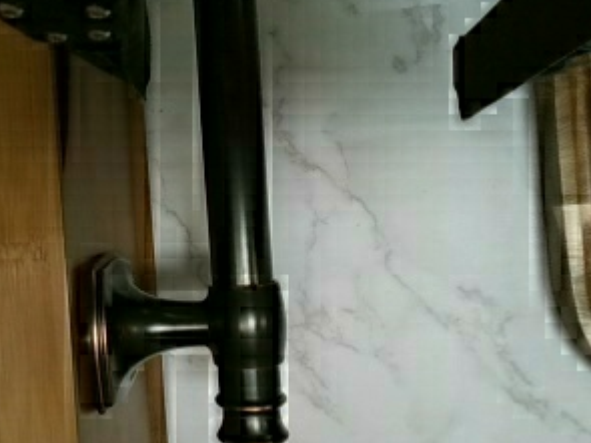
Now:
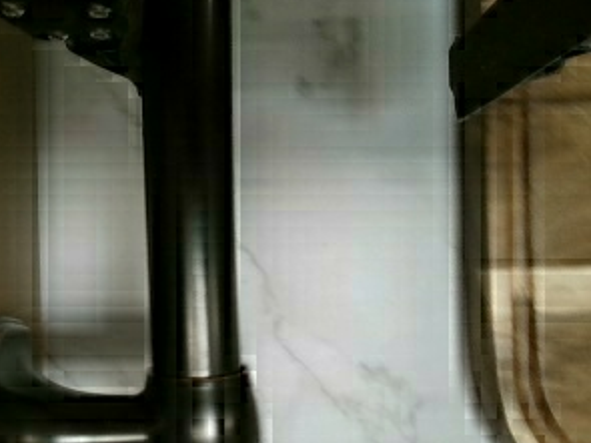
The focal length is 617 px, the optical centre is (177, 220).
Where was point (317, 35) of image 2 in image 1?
[408, 22]
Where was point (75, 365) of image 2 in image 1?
hidden
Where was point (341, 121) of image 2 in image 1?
[431, 91]
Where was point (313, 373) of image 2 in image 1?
[417, 296]
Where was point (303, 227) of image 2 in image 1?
[403, 180]
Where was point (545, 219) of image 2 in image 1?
out of view
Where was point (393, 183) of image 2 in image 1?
[478, 139]
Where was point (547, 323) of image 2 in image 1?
out of view
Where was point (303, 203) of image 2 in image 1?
[402, 160]
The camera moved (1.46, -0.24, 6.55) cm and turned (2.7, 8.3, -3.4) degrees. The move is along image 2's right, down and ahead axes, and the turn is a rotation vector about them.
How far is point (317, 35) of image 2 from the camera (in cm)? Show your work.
Match in image 1: (408, 22)
Lens distortion: small
Without the rotation = (408, 22) rotated by (-2.7, -8.3, 3.4) degrees = (318, 72)
Shift in y = 72 - 35 = 37 px
Pixels from centre = 72 - 220 = -148 px
Depth = (focal length · move down - pixels from centre · move ahead) / shift = (617 · (-0.24) - (-148) · 6.55) / 37 = (-148.08 - (-969.4)) / 37 = 821.32 / 37 = 22.2 cm
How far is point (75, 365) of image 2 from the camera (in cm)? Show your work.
Match in image 1: hidden, so can't triangulate
Depth by eye ≈ 22.3 cm
